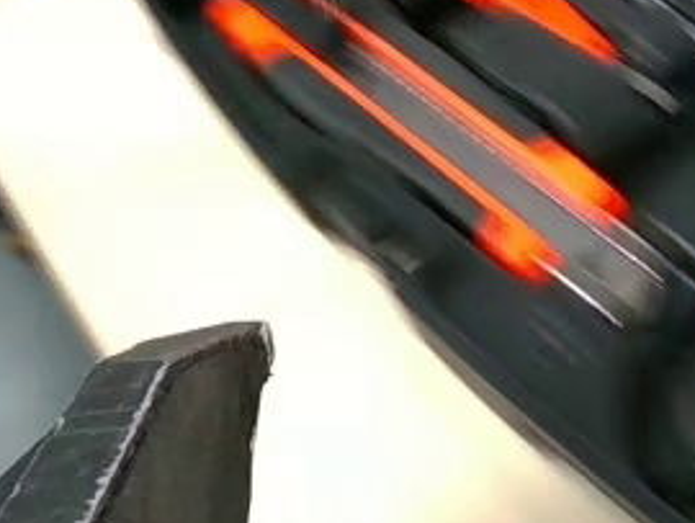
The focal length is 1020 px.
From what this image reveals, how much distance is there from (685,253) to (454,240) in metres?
0.046

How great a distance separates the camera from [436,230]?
0.681 feet

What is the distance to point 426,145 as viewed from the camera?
22.8 centimetres

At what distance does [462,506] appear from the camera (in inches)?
7.73

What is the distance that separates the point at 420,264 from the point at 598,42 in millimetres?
75

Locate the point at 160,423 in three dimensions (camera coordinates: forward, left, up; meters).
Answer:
(0.074, 0.013, -0.011)

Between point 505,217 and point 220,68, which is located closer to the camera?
point 505,217

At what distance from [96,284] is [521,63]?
11.2cm

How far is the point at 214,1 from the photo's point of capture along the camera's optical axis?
0.278m

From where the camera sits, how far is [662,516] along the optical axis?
0.524ft

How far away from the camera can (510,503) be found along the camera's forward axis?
0.194 metres

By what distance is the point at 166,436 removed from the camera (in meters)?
0.075

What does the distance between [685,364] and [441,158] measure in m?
0.071

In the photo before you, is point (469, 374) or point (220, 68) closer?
point (469, 374)

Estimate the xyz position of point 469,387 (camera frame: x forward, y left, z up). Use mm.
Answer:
(197, -24, -24)

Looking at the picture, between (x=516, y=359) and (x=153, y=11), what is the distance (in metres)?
0.138

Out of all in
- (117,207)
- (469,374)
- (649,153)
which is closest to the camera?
(469,374)

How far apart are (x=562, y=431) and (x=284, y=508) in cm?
6.3

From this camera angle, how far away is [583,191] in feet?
0.692

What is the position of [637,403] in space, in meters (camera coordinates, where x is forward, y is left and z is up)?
(0.179, -0.052, -0.025)

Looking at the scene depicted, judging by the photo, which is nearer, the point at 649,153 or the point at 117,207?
the point at 649,153

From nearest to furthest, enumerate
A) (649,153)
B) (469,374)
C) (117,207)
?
(469,374)
(649,153)
(117,207)

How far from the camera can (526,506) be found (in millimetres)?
192
